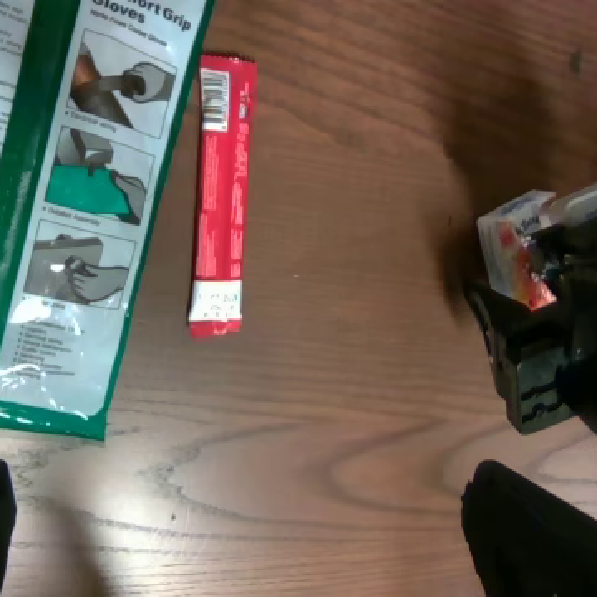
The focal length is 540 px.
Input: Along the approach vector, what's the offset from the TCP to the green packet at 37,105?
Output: Estimated 204 millimetres.
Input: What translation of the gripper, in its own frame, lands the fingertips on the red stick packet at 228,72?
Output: Move 4 millimetres to the left, 55 millimetres up and 247 millimetres forward.
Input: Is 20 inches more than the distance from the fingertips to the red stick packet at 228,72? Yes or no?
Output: Yes
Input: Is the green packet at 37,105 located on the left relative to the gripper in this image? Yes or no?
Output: Yes
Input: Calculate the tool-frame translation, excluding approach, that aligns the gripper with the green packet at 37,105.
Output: In the gripper's frame, pointing the fingers straight at the green packet at 37,105 calls for a shift of 96 millimetres to the left and 42 millimetres up.
